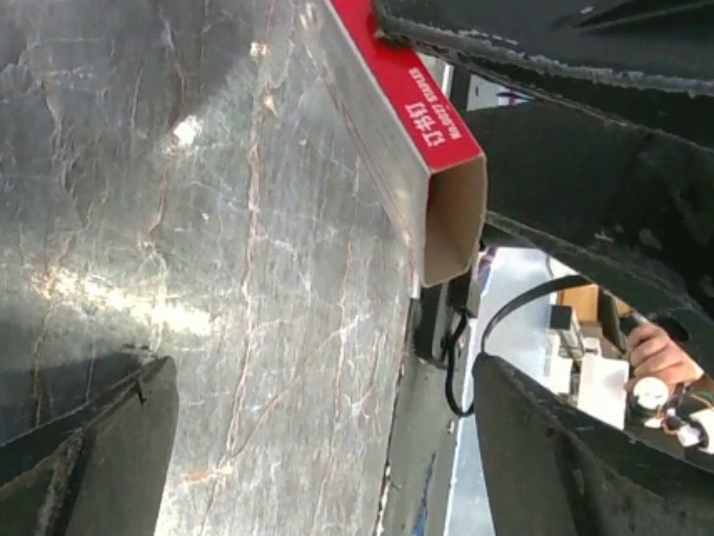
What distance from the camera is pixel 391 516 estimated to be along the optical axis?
0.31 meters

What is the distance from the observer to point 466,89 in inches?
14.25

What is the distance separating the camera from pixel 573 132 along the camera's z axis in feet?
0.53

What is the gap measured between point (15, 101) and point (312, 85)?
0.375 ft

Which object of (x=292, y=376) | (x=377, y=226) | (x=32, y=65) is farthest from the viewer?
(x=377, y=226)

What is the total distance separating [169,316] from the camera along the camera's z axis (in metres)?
0.15

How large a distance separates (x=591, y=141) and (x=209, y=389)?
0.11 meters

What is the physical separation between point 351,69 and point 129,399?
0.260 feet

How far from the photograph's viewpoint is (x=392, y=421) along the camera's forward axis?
0.31m

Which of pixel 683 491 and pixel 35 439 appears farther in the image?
pixel 35 439

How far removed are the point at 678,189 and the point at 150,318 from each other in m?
0.12

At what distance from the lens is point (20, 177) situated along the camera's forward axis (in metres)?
0.11

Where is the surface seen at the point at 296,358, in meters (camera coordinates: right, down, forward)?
(-0.020, 0.029, 0.213)

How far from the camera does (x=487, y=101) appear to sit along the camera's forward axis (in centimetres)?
38.9

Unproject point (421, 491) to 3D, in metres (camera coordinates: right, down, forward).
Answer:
(0.034, 0.121, 0.351)

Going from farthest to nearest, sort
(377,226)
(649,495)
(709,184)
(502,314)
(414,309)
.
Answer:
(502,314) > (414,309) > (377,226) > (709,184) > (649,495)

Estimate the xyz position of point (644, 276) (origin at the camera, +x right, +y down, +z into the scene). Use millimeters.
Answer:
(62, 2, 143)

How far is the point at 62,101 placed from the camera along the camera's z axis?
0.393 ft

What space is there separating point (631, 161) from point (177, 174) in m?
0.11

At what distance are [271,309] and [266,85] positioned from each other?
65 mm

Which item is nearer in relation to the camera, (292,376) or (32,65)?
(32,65)

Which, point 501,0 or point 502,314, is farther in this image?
point 502,314

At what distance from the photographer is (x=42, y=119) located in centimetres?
11.6
